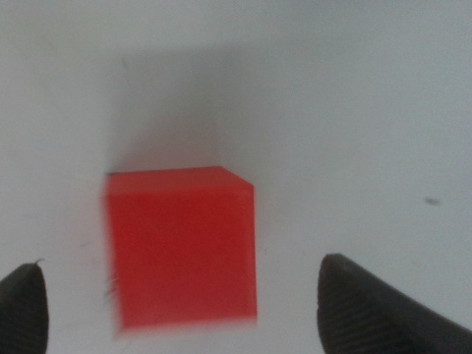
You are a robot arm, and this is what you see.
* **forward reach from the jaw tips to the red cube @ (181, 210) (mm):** 38
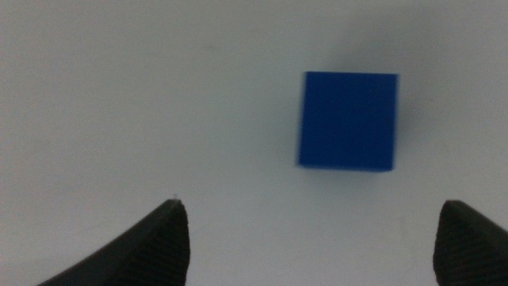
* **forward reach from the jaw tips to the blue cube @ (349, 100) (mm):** 98
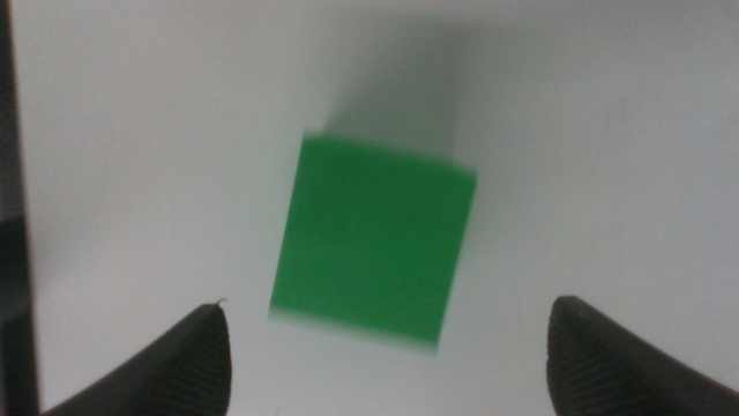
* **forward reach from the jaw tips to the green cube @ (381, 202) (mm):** 36
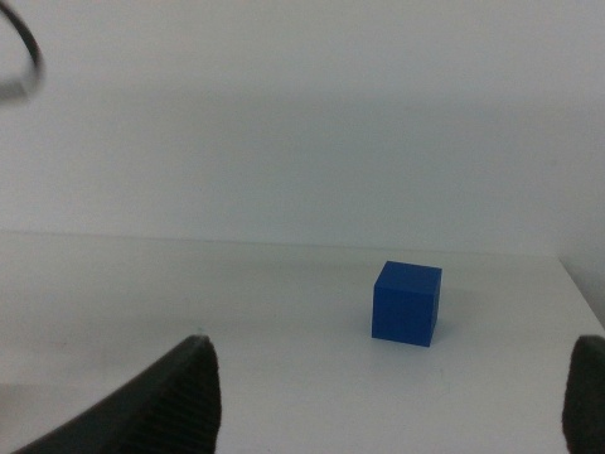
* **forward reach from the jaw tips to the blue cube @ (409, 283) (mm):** 325
